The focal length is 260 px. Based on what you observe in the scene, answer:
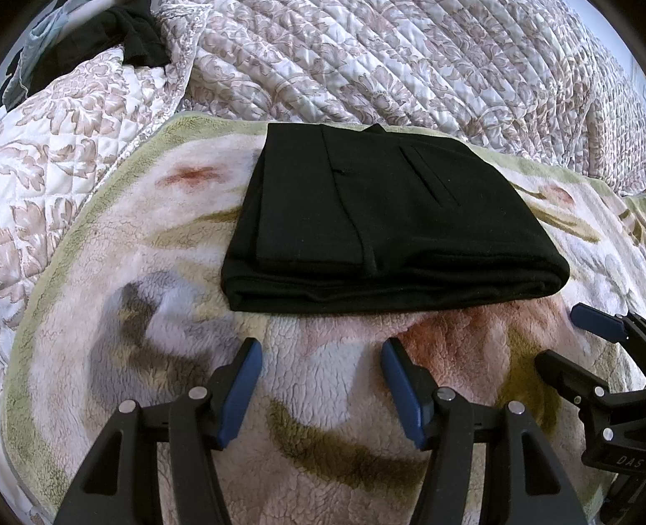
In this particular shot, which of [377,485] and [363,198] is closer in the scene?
[377,485]

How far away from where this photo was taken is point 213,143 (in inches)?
10.14

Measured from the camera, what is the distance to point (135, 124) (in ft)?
0.73

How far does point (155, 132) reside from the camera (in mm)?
249

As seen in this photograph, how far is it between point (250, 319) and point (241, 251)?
3.4 centimetres

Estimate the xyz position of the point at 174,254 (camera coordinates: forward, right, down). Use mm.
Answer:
(141, -93, -6)

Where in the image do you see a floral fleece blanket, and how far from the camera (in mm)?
[324, 406], 98 mm

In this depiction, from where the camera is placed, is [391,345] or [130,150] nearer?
[391,345]

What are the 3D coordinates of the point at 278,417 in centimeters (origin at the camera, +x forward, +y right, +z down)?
(9.3, -1.9, 6.5)

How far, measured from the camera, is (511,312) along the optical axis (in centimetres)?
11.9

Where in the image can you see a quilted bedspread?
(407,61)

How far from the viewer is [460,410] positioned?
6.1 centimetres

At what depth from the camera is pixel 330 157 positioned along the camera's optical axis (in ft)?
0.60

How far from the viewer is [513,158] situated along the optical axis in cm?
32.3

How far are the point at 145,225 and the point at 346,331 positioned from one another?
0.520 ft

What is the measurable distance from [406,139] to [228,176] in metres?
0.17

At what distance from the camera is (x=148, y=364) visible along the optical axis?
93mm

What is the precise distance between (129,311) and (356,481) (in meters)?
0.14

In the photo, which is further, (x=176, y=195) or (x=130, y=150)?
(x=130, y=150)
